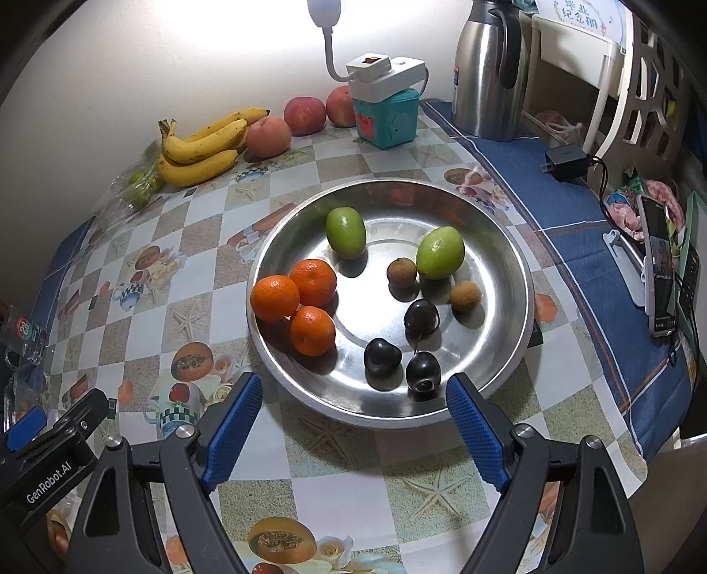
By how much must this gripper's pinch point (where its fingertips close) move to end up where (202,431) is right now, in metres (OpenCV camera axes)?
(-0.049, 0.005, -0.059)

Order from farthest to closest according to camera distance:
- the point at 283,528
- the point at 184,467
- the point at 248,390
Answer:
1. the point at 283,528
2. the point at 248,390
3. the point at 184,467

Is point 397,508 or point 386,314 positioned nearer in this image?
point 397,508

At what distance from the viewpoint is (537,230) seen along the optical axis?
0.25m

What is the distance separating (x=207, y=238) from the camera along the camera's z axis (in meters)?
0.29

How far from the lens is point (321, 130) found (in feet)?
1.31

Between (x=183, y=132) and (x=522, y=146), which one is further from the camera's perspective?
(x=183, y=132)

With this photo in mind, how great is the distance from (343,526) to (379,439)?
0.07m

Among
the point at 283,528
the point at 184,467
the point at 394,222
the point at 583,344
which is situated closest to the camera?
the point at 184,467

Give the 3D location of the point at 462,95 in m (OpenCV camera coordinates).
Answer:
(0.181, -0.343, 0.320)

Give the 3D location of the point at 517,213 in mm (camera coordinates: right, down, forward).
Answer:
(191, -104, 259)

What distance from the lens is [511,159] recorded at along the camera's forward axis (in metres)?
0.32

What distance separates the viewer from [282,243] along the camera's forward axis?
0.24 m

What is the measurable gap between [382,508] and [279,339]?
145 mm

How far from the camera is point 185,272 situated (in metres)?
0.27

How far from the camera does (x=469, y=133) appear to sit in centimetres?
36.0

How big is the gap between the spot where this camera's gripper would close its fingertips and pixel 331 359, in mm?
79

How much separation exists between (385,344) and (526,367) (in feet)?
0.39

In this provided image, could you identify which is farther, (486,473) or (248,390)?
(248,390)

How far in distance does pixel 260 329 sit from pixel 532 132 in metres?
0.58

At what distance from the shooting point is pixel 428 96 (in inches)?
16.99

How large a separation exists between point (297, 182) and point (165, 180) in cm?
26.4

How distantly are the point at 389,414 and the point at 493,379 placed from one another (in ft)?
0.23

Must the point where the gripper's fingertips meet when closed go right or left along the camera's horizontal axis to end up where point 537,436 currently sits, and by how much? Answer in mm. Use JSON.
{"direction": "right", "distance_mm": 57}

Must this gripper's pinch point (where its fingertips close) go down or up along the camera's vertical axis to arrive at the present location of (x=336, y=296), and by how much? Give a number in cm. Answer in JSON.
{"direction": "up", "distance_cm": 4.3}

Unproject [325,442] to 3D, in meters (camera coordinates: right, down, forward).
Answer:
(-0.019, 0.099, 0.175)

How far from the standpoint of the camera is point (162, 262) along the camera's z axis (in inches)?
11.40
